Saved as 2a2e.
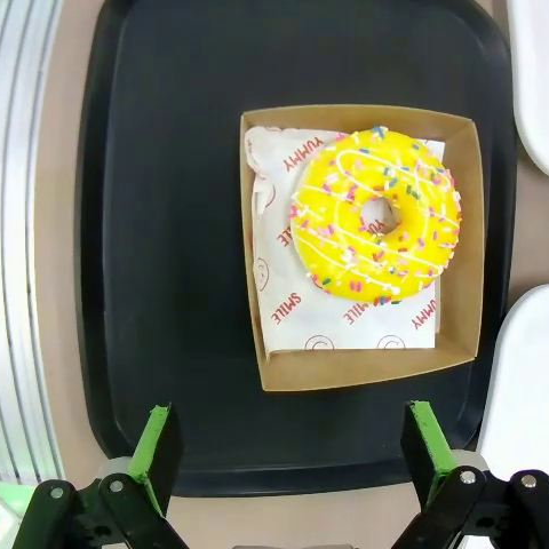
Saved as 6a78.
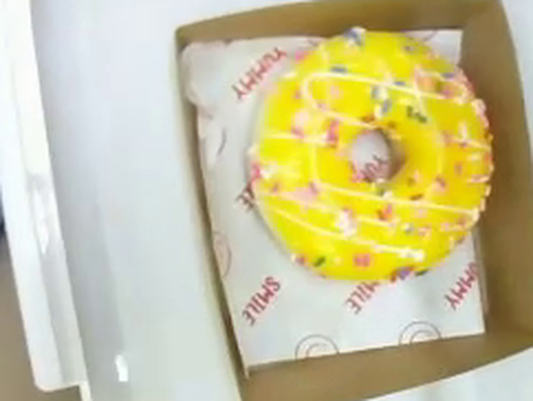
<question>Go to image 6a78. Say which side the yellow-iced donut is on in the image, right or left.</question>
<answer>right</answer>
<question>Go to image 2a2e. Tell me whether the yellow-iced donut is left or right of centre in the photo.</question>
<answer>right</answer>
